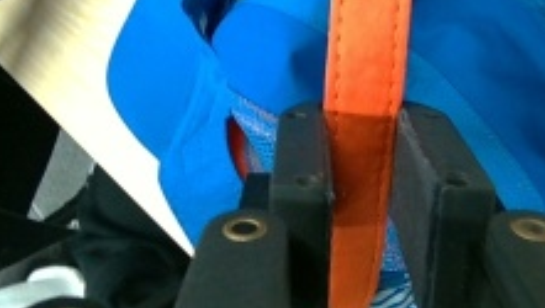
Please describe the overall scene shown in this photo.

Black gripper jaws are positioned on either side of an orange strap with visible stitching. Behind them is a bright blue fabric item on a pale surface. Dark fabric and a patch of grey appear toward the lower left.

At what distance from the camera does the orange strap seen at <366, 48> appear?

roughly 4.2 inches

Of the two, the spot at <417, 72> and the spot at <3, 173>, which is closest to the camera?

the spot at <417, 72>

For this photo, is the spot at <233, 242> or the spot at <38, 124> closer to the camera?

the spot at <233, 242>

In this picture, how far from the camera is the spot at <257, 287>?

roughly 2.5 inches

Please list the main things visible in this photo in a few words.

Orange strap, blue fabric item, black gripper jaws, pale surface, dark fabric.

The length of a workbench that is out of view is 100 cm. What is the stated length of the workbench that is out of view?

The stated length of the workbench is 100 cm.

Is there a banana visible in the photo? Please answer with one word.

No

